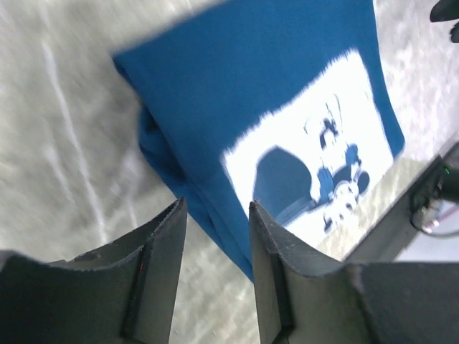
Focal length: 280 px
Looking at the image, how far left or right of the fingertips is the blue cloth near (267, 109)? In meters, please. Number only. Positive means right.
0.032
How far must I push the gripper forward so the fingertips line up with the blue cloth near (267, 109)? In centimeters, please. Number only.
8.0
